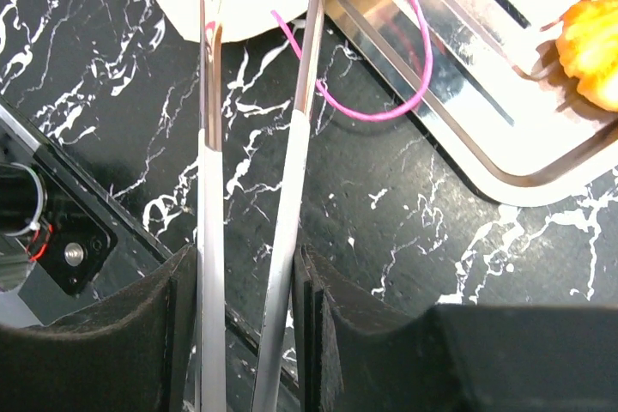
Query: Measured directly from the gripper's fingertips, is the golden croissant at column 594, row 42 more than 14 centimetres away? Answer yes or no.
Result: Yes.
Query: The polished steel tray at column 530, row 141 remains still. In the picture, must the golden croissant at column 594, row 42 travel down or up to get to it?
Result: Down.
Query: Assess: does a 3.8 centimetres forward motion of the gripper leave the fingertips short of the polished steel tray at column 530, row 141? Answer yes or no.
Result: Yes.
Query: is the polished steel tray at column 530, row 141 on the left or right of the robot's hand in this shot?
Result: Right.
